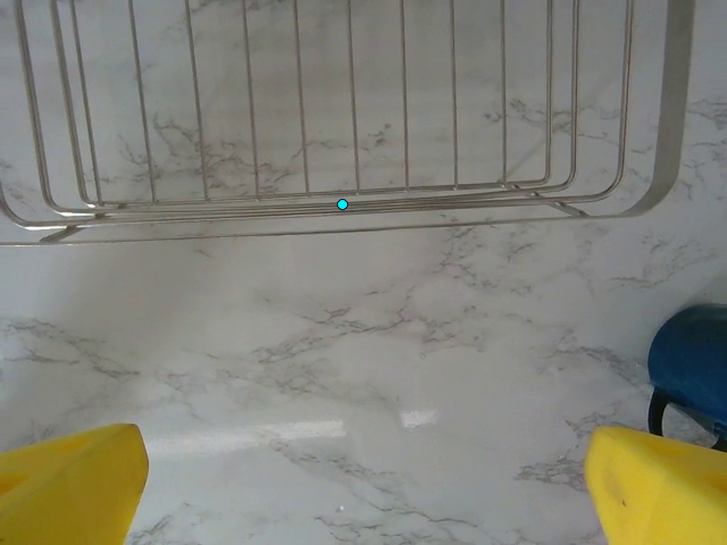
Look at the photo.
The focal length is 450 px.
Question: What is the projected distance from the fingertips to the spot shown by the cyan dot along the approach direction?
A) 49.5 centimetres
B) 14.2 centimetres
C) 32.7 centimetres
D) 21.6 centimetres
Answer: D

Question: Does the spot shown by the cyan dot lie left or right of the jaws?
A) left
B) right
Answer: A

